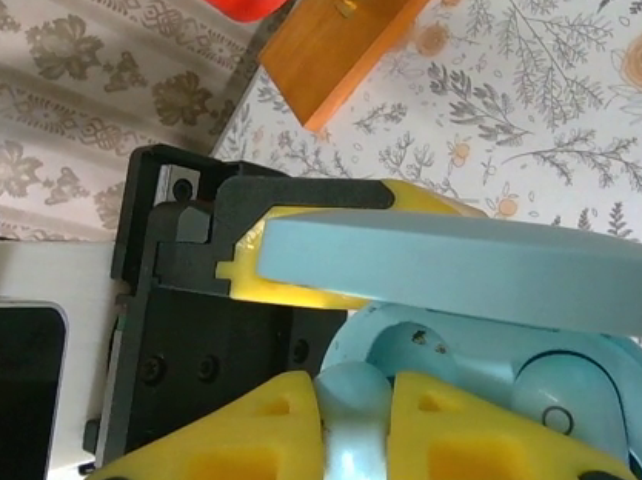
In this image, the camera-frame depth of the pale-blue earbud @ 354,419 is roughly 82 millimeters.
